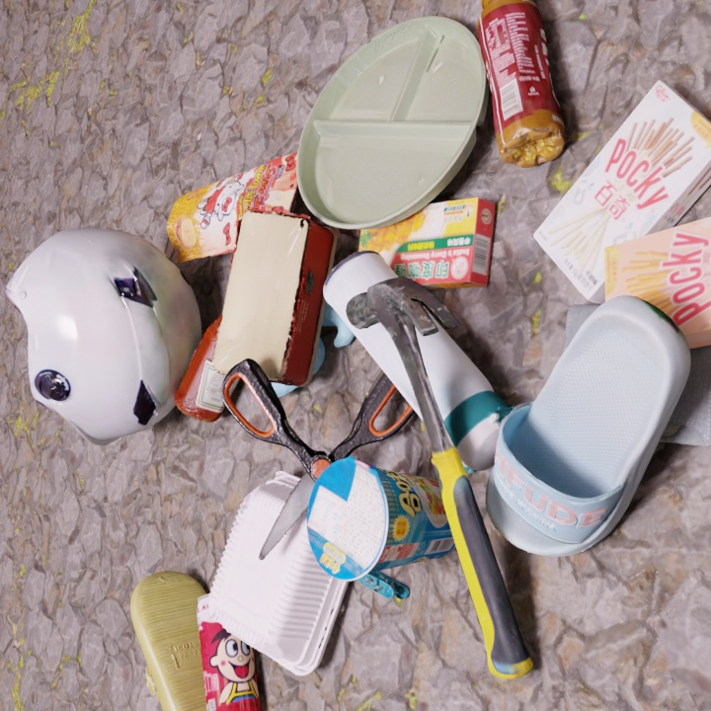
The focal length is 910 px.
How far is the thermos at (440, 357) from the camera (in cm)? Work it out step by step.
Opposite edges: (336, 263), (493, 457)
Physical size across the view ≈ 21.7 cm
Size in the image = √((493 − 336)² + (457 − 263)²) = 250 px
Distance from the camera = focal length × physical size ÷ size in the image = 910 × 21.7 ÷ 250 = 79.0 cm
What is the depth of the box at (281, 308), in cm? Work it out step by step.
Opposite edges: (302, 215), (271, 381)
Physical size across the view ≈ 16.7 cm
Size in the image = √((302 − 271)² + (381 − 215)²) = 169 px
Distance from the camera = focal length × physical size ÷ size in the image = 910 × 16.7 ÷ 169 = 89.9 cm
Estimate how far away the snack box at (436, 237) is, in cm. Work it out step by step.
Opposite edges: (358, 245), (492, 244)
Physical size across the view ≈ 12.7 cm
Size in the image = √((492 − 358)² + (245 − 244)²) = 134 px
Distance from the camera = focal length × physical size ÷ size in the image = 910 × 12.7 ÷ 134 = 86.2 cm
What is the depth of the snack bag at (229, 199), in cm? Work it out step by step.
Opposite edges: (168, 238), (297, 188)
Physical size across the view ≈ 15.9 cm
Size in the image = √((297 − 168)² + (238 − 188)²) = 138 px
Distance from the camera = focal length × physical size ÷ size in the image = 910 × 15.9 ÷ 138 = 104.8 cm
